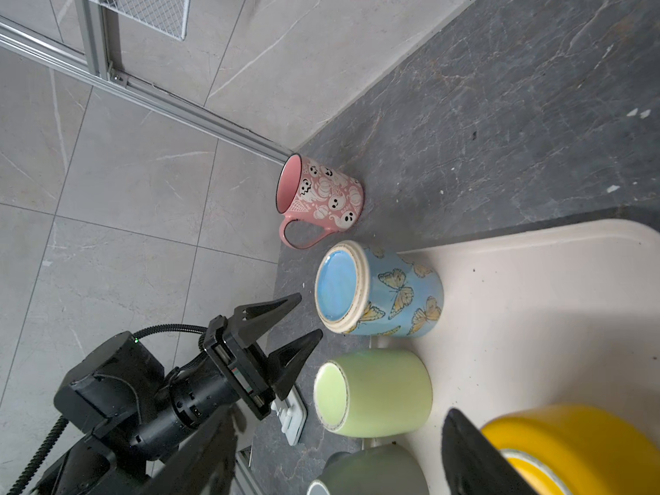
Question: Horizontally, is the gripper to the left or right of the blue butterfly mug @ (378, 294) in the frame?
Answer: left

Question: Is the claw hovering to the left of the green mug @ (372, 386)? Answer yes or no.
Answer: yes

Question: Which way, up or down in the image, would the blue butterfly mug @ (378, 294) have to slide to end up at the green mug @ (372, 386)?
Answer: down

